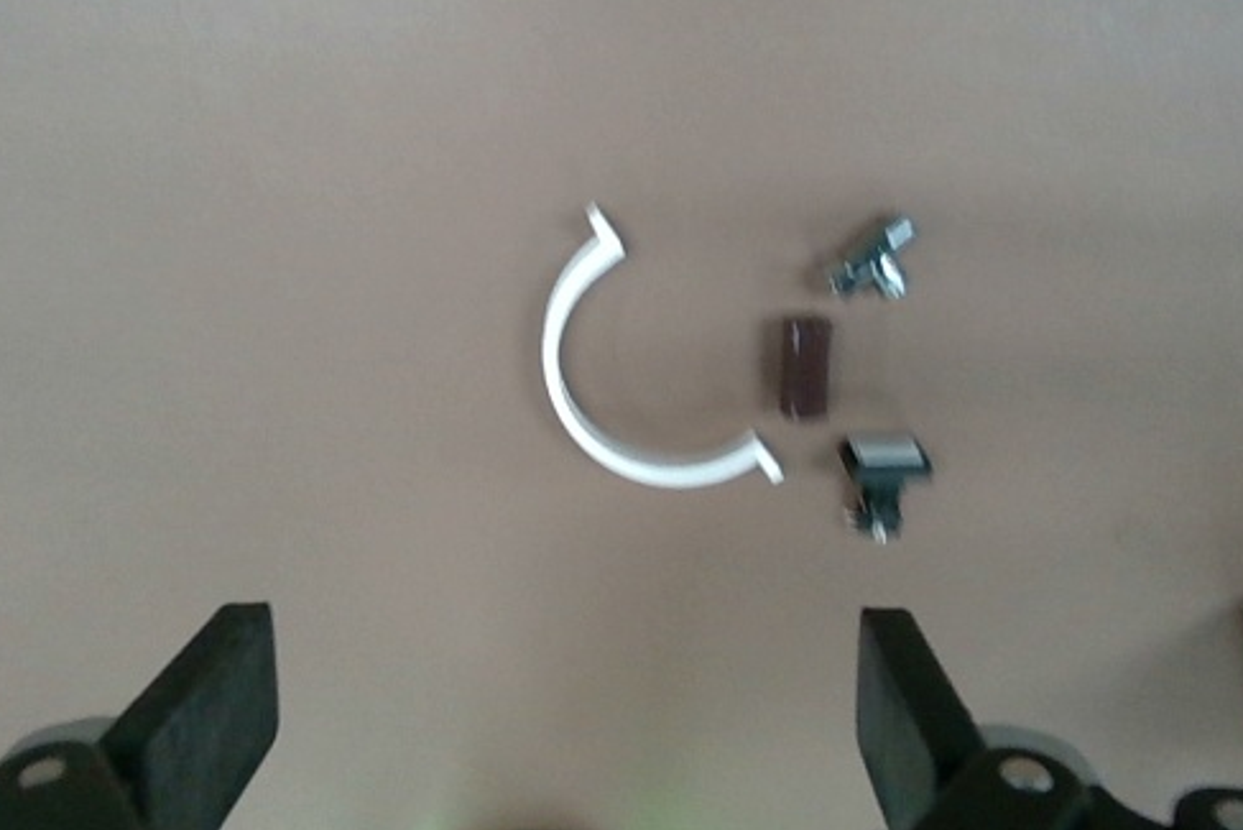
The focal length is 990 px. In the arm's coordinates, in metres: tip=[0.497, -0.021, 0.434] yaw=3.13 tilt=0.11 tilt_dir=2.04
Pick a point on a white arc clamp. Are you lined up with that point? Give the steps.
White arc clamp: pixel (601, 254)
Going straight down, the gripper lands at: (573, 263)
Offset right in the picture ≈ 0.016 m
Offset up in the picture ≈ 0.005 m
Picture right, in the arm's axes = (cos(yaw), sin(yaw)) = (cos(3.13), sin(3.13)) = (-1.000, 0.012)
Picture up, in the arm's axes = (-sin(yaw), cos(yaw)) = (-0.012, -1.000)
Move = offset right × picture right + offset up × picture up = 0.016 × (-1.000, 0.012) + 0.005 × (-0.012, -1.000) = (-0.016, -0.005) m
Goal = tip + move = (0.497, -0.021) + (-0.016, -0.005) = (0.481, -0.026) m
Length of the move = √((-0.016)² + (-0.005)²) = 0.017 m
Lined up (within 0.02 m)? 0.017 < 0.02, so yes
